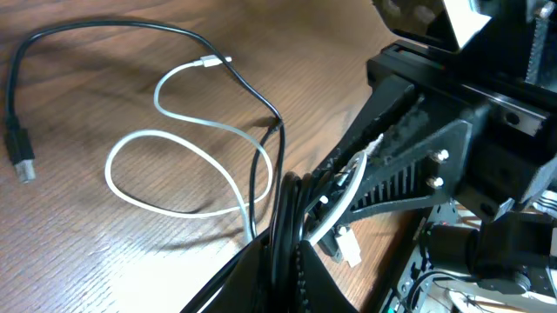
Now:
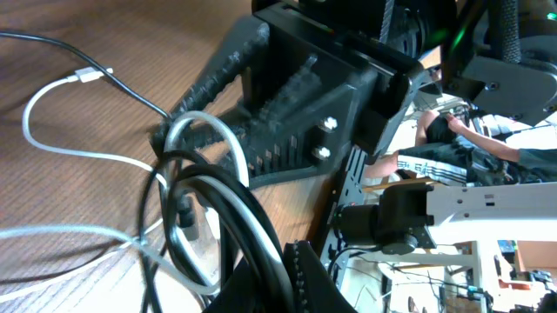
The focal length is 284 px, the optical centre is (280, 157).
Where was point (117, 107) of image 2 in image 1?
[230, 94]
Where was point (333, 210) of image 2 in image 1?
[421, 226]
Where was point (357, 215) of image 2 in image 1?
[450, 236]
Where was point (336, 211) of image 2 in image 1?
[424, 228]
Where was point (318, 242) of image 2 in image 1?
[400, 257]
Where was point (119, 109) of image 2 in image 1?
[231, 97]
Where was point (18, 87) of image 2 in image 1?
[158, 70]
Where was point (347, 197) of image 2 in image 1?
[439, 215]
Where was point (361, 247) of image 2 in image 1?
[452, 273]
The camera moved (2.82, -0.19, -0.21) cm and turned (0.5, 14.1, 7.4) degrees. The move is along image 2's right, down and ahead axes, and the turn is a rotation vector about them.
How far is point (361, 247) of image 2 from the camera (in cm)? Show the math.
Same point in image 1: (452, 273)
Lens distortion: small
With the camera's turn undone = (452, 273) rotated by (-0.5, -14.1, -7.4) degrees = (380, 246)
Disparity in x = 380 - 361 = 19 px
Pixels from centre = 380 - 280 = 100 px
Depth = (focal length * move right - pixels from centre * move ahead) / disparity = (284 * 2.82 - 100 * (-0.21)) / 19 = (800.88 - (-21)) / 19 = 821.88 / 19 = 43.3 cm
